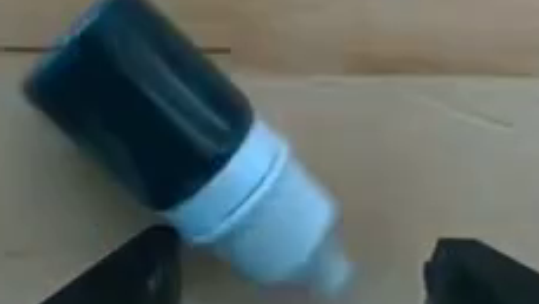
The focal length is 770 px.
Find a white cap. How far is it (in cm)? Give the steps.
Pixel: (264, 215)
Opposite edges: (236, 266), (319, 186)
Span in pixels = sqrt((319 - 236)**2 + (266 - 186)**2) = 115 px
Real span ~ 1.5 cm
Depth = focal length * real span / span in pixels = 770 * 1.5 / 115 = 10.0 cm
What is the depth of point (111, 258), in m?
0.093
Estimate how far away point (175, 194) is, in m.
0.096
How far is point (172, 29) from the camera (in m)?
0.096
